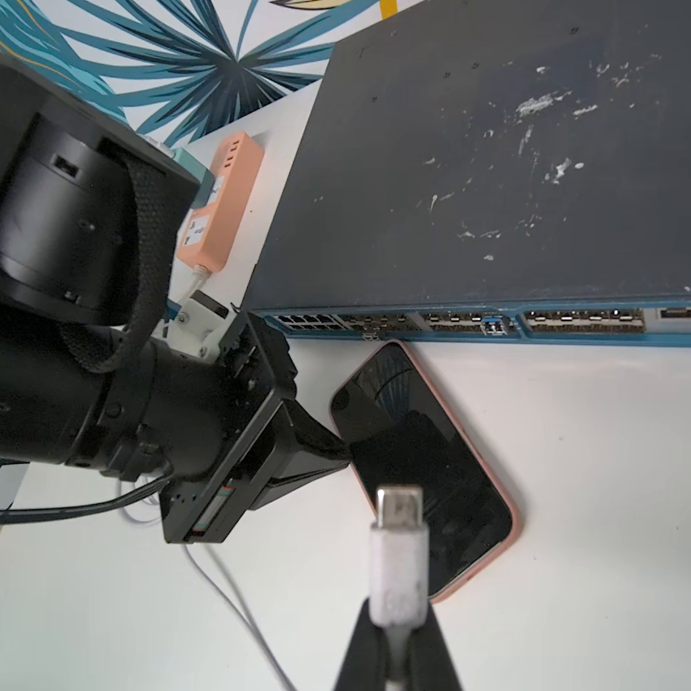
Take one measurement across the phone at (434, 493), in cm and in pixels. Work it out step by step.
True span ≈ 15.2 cm
Opposite edges: (355, 373), (482, 567)
Span in the image = √((482 - 355)² + (567 - 373)²) = 232 px
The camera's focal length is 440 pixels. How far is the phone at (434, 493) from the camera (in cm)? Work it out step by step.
Depth = focal length · true span / span in the image = 440 · 15.2 / 232 = 28.8 cm
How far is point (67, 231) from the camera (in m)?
0.133
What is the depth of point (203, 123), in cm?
64.6
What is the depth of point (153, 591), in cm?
36.8
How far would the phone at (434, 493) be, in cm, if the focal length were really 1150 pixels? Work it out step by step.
Depth = focal length · true span / span in the image = 1150 · 15.2 / 232 = 75.3 cm
